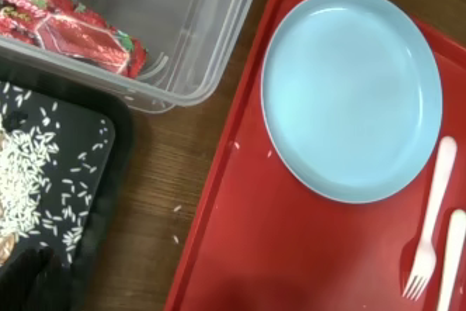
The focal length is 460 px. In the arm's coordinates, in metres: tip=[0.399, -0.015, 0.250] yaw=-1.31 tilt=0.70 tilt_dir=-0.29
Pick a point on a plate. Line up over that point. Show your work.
Plate: pixel (350, 72)
Where the gripper would land: (140, 194)
Gap right in the picture: about 0.174 m
Gap up in the picture: about 0.107 m
Picture right, in the arm's axes = (cos(yaw), sin(yaw)) = (cos(-1.31), sin(-1.31)) = (0.258, -0.966)
Picture up, in the arm's axes = (-sin(yaw), cos(yaw)) = (0.966, 0.258)
Move = gap right * picture right + gap up * picture up = 0.174 * (0.258, -0.966) + 0.107 * (0.966, 0.258) = (0.148, -0.140) m
Goal = tip + move = (0.399, -0.015) + (0.148, -0.140) = (0.547, -0.155) m
Distance to move = sqrt(0.148^2 + (-0.140)^2) = 0.204 m
Already lined up (within 0.02 m)? 0.204 >= 0.02, so no
